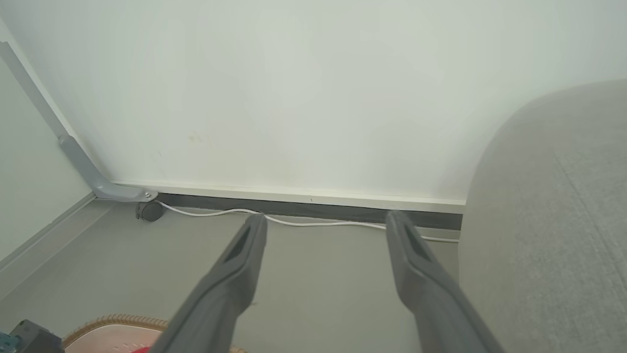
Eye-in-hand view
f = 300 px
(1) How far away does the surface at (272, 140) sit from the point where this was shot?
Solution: Estimated at 65.5 cm.
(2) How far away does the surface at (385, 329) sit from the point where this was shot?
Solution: Estimated at 47.7 cm.
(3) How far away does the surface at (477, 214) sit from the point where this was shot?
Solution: Estimated at 31.9 cm.
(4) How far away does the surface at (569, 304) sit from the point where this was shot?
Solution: Estimated at 14.4 cm.
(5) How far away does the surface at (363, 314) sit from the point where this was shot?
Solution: Estimated at 50.6 cm.
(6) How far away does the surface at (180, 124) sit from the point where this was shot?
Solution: Estimated at 70.7 cm.
